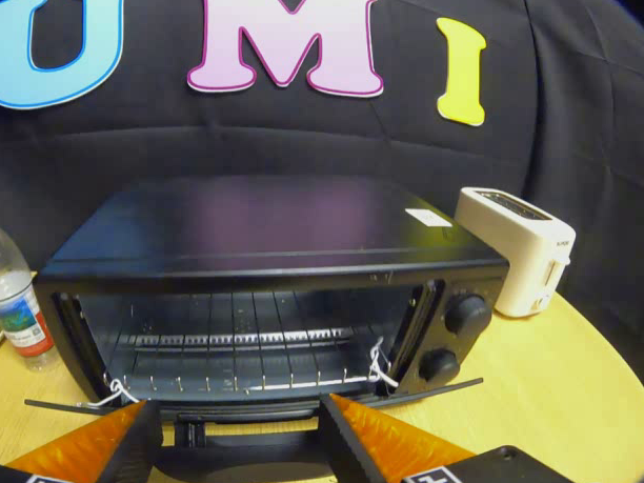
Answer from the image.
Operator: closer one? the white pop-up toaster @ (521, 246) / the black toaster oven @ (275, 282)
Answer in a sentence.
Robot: Pretty sure it's the black toaster oven.
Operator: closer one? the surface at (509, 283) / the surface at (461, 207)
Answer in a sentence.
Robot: Pretty sure it's the surface at (509, 283).
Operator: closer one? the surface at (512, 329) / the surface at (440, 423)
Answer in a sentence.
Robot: Pretty sure it's the surface at (440, 423).
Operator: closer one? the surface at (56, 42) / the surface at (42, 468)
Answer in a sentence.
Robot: Pretty sure it's the surface at (42, 468).
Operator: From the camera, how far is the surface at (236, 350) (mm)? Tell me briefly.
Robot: Roughly 319 mm.
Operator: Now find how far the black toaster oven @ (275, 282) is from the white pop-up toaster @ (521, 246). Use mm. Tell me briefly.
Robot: roughly 413 mm
